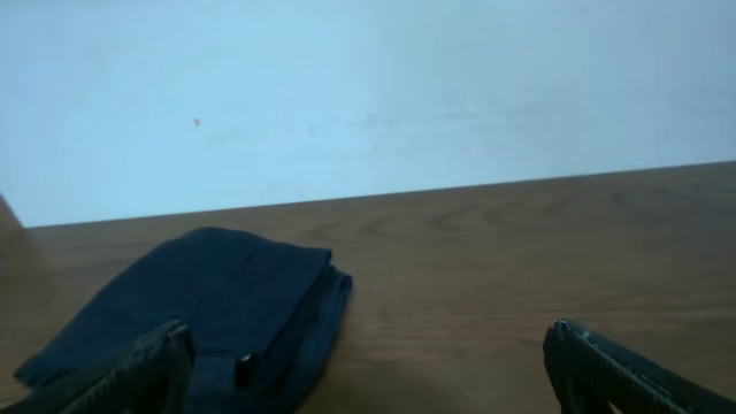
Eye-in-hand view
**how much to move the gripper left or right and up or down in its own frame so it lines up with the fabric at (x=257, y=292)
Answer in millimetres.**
left by 122, down by 188

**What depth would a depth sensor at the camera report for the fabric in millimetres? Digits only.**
404

